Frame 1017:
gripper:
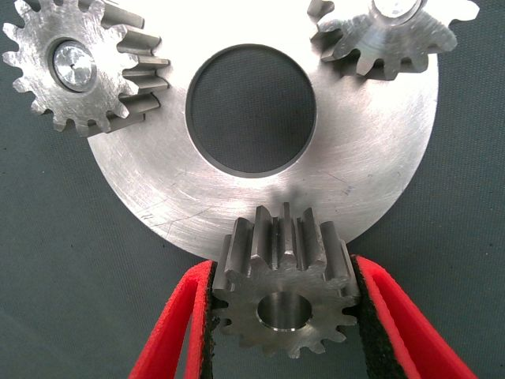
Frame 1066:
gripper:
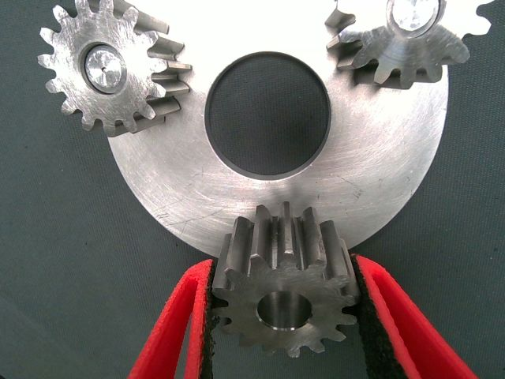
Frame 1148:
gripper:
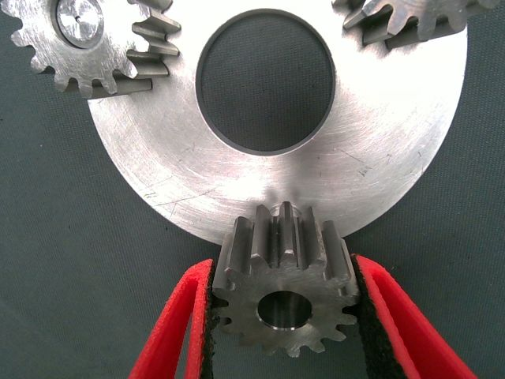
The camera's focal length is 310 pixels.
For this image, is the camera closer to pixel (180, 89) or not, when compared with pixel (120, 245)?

Yes

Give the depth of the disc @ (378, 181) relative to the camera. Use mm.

116 millimeters

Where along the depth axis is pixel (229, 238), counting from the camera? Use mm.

98 millimeters

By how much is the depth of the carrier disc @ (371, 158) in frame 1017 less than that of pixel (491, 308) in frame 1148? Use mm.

26 millimeters

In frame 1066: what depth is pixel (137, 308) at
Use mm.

167 millimeters

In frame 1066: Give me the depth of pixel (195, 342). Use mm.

65 millimeters

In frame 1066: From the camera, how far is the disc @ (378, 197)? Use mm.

125 millimeters

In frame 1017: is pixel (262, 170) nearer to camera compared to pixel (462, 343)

Yes

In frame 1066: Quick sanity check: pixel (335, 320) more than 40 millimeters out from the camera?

Yes

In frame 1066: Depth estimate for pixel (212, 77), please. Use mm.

115 millimeters

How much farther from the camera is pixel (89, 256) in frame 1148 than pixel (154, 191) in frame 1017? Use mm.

21 millimeters

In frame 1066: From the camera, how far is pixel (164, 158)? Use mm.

127 millimeters

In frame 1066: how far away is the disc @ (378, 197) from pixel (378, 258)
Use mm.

36 millimeters

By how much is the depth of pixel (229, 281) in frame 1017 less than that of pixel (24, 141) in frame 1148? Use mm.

47 millimeters

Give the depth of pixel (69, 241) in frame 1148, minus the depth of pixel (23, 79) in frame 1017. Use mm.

58 millimeters

